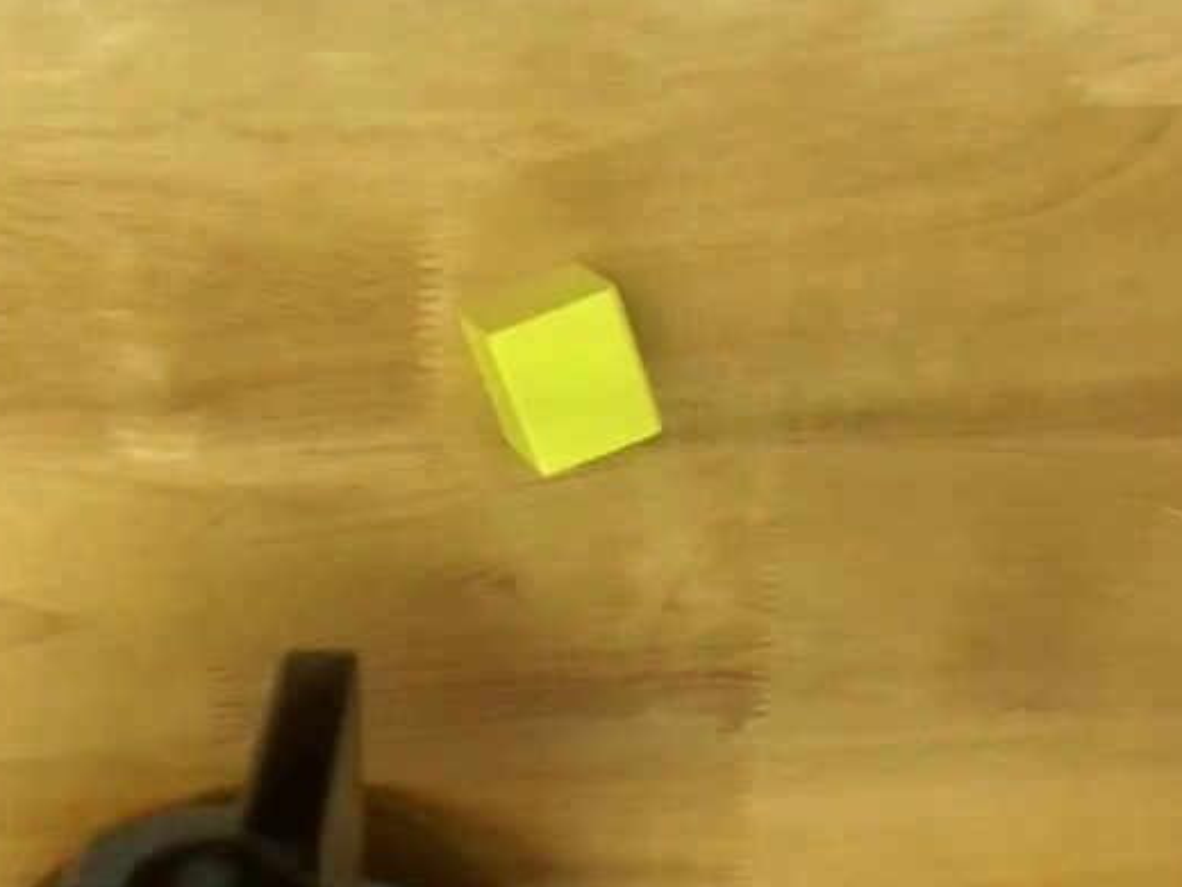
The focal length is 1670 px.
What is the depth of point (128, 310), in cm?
36.3
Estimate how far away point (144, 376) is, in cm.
36.9
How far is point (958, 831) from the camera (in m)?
0.431
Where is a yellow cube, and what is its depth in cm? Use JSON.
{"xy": [555, 351], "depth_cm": 33.9}
